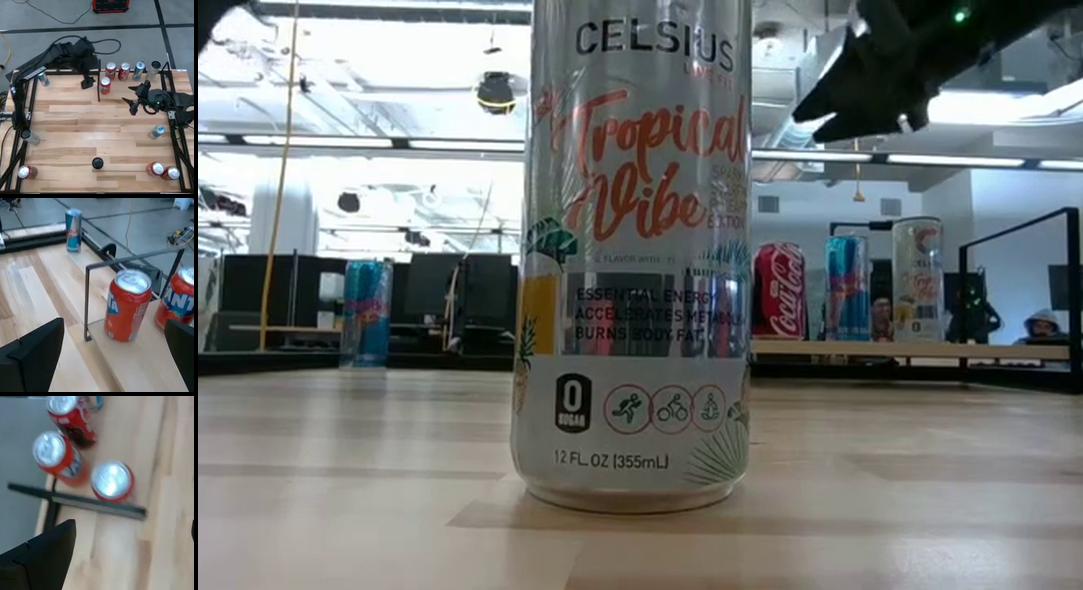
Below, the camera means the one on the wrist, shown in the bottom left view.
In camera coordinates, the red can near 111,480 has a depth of 0.262 meters.
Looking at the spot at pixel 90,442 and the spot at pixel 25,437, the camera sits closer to the spot at pixel 90,442.
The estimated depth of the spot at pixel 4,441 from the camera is 1.544 meters.
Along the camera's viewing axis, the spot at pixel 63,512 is 0.449 meters out.
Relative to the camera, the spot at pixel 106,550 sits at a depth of 0.404 meters.
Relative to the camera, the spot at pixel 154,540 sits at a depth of 0.383 meters.
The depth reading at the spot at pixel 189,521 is 0.374 meters.
